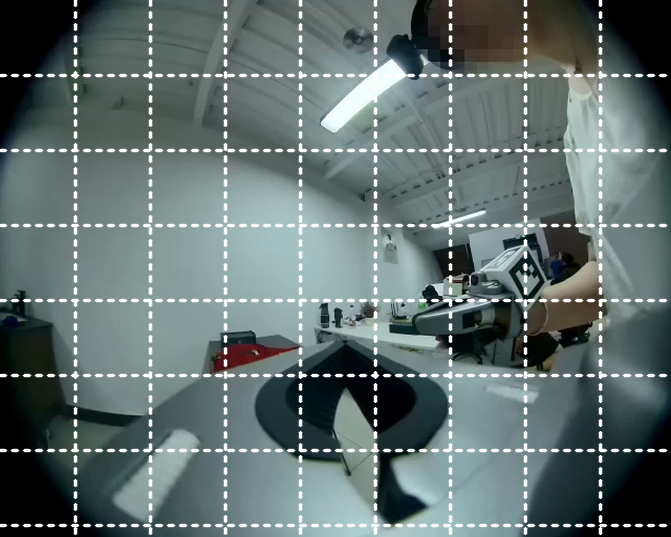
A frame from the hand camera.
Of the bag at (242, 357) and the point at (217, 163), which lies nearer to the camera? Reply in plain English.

The closer one is the bag at (242, 357).

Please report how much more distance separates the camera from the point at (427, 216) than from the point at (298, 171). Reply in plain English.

About 1761 mm.

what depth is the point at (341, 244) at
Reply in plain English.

Depth: 2044 mm.

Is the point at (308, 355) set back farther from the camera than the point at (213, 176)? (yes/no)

No.

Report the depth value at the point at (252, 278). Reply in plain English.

It's about 1250 mm away.

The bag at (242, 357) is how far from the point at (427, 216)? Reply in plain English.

Best guess: 4240 mm.

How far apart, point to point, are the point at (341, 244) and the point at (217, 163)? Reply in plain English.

Around 1641 mm, point to point.

